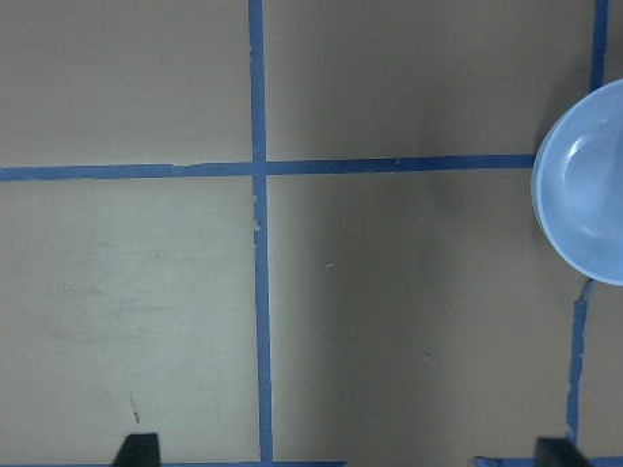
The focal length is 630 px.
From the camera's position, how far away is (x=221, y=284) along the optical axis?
1.582 ft

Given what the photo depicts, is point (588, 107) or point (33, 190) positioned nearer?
point (588, 107)

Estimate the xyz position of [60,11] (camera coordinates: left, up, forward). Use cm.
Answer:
(18.1, 16.0, 44.9)

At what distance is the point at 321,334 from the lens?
49.0 cm

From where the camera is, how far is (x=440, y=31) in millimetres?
458

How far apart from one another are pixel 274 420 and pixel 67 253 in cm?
21.0

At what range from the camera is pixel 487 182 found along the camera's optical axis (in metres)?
0.477

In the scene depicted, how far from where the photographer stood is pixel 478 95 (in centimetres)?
46.6

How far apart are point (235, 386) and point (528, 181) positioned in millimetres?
274

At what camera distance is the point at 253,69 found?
45.8 cm

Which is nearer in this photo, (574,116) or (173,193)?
(574,116)

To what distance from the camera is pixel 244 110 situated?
0.462 meters

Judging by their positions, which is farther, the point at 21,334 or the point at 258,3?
the point at 21,334

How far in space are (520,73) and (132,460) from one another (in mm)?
416

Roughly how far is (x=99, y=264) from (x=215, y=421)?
15.6 cm

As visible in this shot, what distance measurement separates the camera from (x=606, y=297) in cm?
49.3

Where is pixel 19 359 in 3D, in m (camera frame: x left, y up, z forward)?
(0.234, -0.101, 0.489)

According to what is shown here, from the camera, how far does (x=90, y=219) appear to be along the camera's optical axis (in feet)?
1.549

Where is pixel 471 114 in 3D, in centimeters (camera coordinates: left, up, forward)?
(-11.6, 8.6, 46.8)

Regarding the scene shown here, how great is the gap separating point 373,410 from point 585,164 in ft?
0.799

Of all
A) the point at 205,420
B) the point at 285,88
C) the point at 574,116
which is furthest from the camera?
the point at 205,420

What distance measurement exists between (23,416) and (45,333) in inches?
2.94

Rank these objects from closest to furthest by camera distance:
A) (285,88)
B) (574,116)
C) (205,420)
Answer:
(574,116) → (285,88) → (205,420)
